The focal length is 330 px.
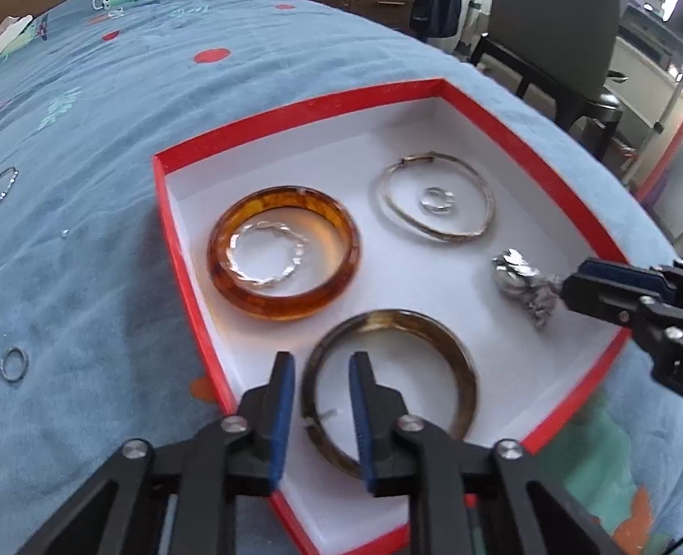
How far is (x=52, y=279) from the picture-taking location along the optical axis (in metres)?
0.136

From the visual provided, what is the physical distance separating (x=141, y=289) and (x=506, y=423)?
18.4 centimetres

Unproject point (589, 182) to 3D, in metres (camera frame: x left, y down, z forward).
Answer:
(-0.223, -0.083, 0.225)

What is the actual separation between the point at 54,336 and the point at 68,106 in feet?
1.012

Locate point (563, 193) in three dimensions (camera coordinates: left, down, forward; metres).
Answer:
(-0.134, -0.049, 0.161)

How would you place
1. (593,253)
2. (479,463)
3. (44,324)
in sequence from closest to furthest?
1. (479,463)
2. (44,324)
3. (593,253)

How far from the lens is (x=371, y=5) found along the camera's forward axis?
3.939ft

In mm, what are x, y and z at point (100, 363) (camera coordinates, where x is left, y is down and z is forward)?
(109, 40, 117)

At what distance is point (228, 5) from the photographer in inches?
18.61

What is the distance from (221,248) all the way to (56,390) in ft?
0.371

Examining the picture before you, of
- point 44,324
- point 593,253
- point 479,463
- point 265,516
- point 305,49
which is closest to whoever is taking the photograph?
point 479,463

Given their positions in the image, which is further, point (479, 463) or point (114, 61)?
point (114, 61)

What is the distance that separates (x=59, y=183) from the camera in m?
0.174

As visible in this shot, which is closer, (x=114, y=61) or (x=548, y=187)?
(x=548, y=187)

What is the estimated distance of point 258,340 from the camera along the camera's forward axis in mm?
139

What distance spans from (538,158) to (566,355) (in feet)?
0.380

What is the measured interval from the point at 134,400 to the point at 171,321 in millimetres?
41

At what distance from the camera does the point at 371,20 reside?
4.185 feet

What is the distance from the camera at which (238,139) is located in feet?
0.556

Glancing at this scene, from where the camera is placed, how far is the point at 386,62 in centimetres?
28.7

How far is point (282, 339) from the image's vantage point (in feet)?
0.462

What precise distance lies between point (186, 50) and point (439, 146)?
0.343 meters
